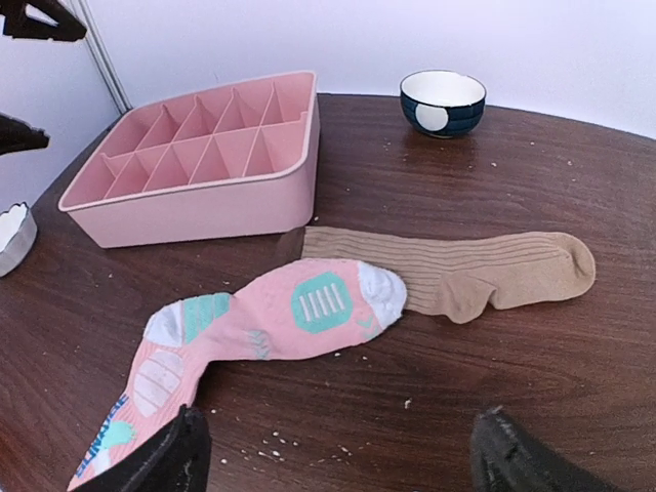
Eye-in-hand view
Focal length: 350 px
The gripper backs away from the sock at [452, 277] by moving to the left.
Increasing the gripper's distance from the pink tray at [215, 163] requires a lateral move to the right.
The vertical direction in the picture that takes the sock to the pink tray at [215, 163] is up.
